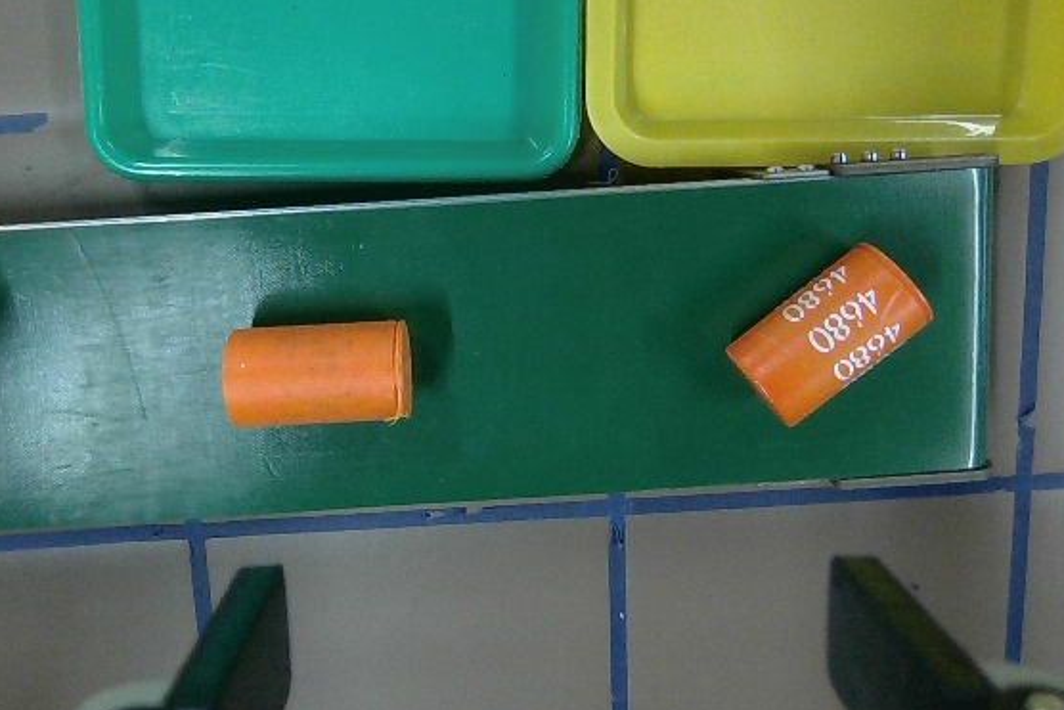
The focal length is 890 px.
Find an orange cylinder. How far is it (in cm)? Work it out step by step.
Position in the image: (858, 309)
Opposite edges: (757, 389), (905, 275)
Span in the image = √((905 - 757)² + (389 - 275)²) = 187 px
True span ≈ 8.5 cm
Depth = focal length · true span / span in the image = 890 · 8.5 / 187 = 40.5 cm
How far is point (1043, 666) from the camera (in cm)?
53.2
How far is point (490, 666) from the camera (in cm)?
52.7
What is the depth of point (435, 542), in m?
0.52
